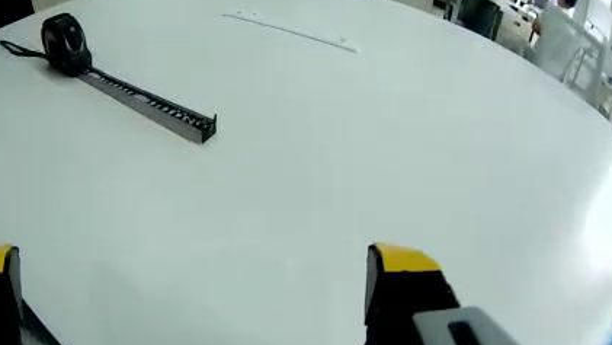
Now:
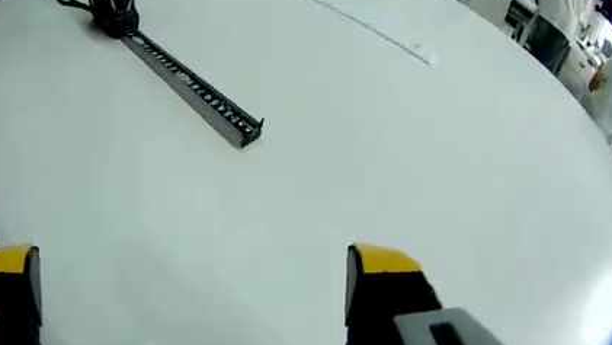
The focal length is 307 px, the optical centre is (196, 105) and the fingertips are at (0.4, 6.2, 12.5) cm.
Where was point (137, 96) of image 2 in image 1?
[101, 120]
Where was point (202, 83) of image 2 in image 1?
[158, 99]
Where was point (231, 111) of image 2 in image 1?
[187, 115]
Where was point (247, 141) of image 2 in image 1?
[206, 137]
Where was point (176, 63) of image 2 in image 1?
[132, 87]
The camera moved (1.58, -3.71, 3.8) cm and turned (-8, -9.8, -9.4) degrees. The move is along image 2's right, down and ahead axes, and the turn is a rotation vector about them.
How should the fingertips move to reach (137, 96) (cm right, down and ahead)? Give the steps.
Same point in image 1: (101, 120)
Lens distortion: small
With the camera's turn undone = (101, 120) rotated by (8, 9.8, 9.4) degrees = (158, 66)
Disparity in y = 66 − 96 = -30 px
Pixels from centre = 66 − 105 = -39 px
Depth = (focal length × move down − pixels from centre × move ahead) / disparity = (307 × (-3.71) − (-39) × 3.8) / (-30) = (-1138.97 − (-148.2)) / (-30) = -990.77 / (-30) = 33.0 cm
Right of the camera = (x − centre x) × depth / focal length = (137 − 196) × 33.0 / 307 = -6.3 cm
Down from the camera = (y − centre y) × depth / focal length = (96 − 105) × 33.0 / 307 = -1.0 cm
Offset = (right, down, depth) − fingertips = (-6.3, -1.0, 33.0) − (0.4, 6.2, 12.5) = (-6.7, -7.2, 20.5) cm
Is that point where the fingertips would close? no
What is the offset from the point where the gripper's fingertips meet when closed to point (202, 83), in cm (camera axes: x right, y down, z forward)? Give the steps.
Same point in image 1: (158, 99)
Lens distortion: small
With the camera's turn undone = (158, 99) rotated by (8, 9.8, 9.4) degrees = (215, 54)
Disparity in y = 54 − 83 = -29 px
Pixels from centre = 54 − 105 = -51 px
Depth = (focal length × move down − pixels from centre × move ahead) / disparity = (307 × (-3.71) − (-51) × 3.8) / (-29) = (-1138.97 − (-193.8)) / (-29) = -945.17 / (-29) = 32.6 cm
Right of the camera = (x − centre x) × depth / focal length = (202 − 196) × 32.6 / 307 = 0.6 cm
Down from the camera = (y − centre y) × depth / focal length = (83 − 105) × 32.6 / 307 = -2.3 cm
Offset = (right, down, depth) − fingertips = (0.6, -2.3, 32.6) − (0.4, 6.2, 12.5) = (0.2, -8.5, 20.1) cm
Is that point where the fingertips would close? no
